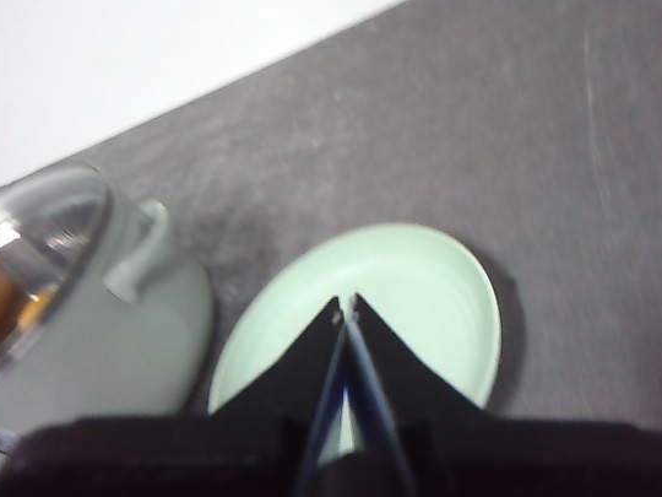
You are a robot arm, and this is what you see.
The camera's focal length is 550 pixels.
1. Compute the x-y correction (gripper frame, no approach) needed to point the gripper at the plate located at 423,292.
Right by 5 centimeters; down by 12 centimeters
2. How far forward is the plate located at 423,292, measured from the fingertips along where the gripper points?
21 centimeters
